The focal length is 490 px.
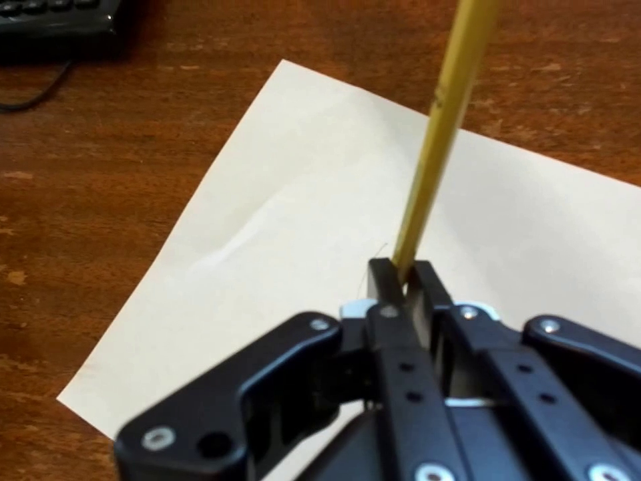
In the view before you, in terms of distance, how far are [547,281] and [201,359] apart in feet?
0.54

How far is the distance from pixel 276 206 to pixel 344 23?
0.13 metres

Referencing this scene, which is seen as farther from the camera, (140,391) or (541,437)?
(140,391)

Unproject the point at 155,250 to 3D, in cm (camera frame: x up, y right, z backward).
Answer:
(-0.6, -8.9, -26.2)

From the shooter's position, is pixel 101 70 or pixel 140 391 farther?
pixel 101 70

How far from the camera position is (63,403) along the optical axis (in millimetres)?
236

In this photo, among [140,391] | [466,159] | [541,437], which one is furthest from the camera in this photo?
[466,159]

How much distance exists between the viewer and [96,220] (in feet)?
0.91

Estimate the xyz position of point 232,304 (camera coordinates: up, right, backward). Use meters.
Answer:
(-0.032, -0.044, -0.243)

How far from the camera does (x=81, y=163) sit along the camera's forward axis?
0.29m

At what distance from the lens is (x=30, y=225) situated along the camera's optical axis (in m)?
0.28

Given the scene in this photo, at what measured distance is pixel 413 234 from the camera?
139mm

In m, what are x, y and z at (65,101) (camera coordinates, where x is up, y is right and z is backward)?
(0.091, -0.166, -0.317)

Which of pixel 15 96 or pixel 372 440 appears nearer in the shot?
pixel 372 440

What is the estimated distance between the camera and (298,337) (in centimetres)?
11.5

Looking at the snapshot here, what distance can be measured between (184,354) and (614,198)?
217mm

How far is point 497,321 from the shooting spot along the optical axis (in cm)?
12.7

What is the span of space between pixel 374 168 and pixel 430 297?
0.431 ft

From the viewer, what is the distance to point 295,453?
0.371ft

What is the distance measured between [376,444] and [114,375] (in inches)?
7.56

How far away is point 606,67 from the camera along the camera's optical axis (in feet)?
0.86

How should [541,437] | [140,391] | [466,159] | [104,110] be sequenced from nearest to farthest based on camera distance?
[541,437], [140,391], [466,159], [104,110]

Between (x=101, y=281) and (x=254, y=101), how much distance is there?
0.442ft
